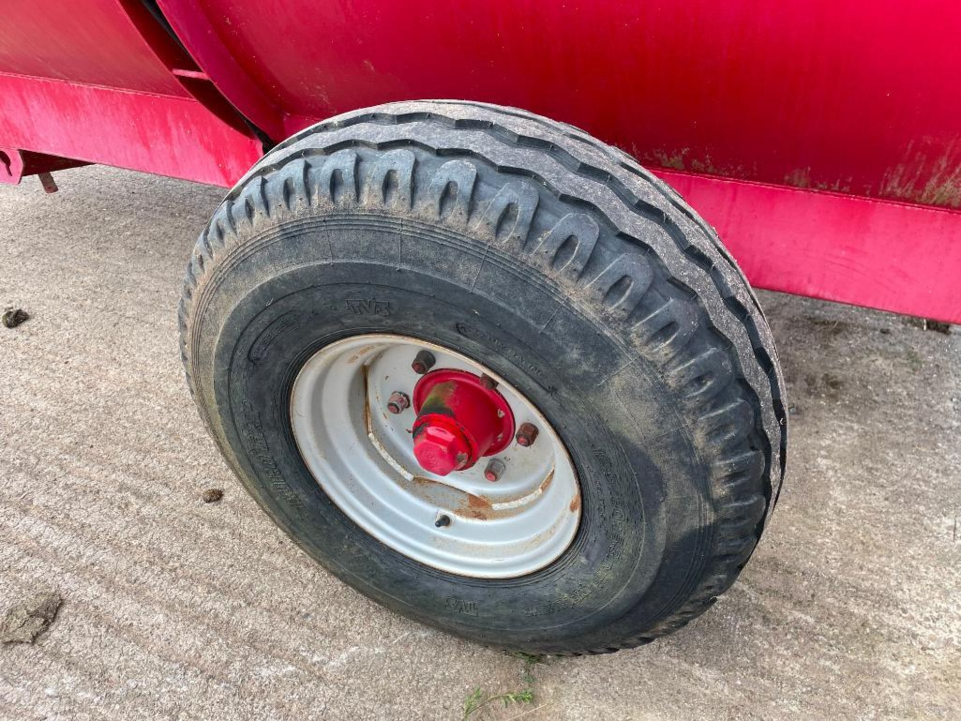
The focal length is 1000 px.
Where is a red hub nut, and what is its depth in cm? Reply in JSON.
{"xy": [458, 421], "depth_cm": 134.1}
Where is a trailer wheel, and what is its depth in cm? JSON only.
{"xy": [487, 375], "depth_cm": 127.9}
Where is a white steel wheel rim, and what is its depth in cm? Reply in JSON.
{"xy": [414, 492], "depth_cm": 150.3}
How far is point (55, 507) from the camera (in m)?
1.755
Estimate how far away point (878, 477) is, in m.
1.749
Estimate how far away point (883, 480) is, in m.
1.745
